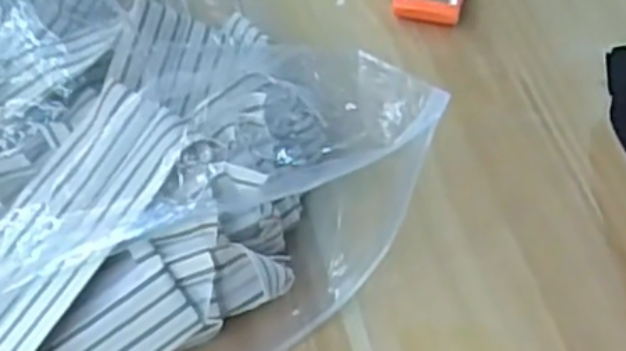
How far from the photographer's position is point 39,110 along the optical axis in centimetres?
36.3

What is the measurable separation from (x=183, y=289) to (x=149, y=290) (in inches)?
0.49

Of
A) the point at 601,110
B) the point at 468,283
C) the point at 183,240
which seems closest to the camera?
the point at 183,240

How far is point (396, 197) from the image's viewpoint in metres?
0.35

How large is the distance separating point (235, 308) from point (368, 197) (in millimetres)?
70

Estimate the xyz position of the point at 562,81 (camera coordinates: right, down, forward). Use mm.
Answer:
(121, -46, 430)

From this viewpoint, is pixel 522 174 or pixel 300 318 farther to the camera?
pixel 522 174

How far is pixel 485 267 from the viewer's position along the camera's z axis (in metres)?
0.37

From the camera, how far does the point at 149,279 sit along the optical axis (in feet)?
1.06

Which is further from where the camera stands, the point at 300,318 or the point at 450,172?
the point at 450,172

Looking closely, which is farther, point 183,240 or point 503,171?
point 503,171

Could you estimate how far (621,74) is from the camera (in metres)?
0.42

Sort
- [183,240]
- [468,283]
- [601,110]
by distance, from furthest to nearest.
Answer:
1. [601,110]
2. [468,283]
3. [183,240]

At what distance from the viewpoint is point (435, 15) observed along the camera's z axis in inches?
17.38

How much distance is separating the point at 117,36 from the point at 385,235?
14.0 cm

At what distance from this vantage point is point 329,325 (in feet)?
1.17

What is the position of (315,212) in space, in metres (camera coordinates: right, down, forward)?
(0.001, 0.016, 0.384)

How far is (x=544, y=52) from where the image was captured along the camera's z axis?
1.446 feet

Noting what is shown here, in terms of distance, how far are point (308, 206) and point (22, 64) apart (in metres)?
0.13

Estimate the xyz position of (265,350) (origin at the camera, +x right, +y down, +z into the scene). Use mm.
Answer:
(-19, 69, 351)

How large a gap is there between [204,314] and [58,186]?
2.99 inches

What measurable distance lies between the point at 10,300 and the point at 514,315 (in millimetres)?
193

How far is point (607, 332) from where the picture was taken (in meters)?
0.35
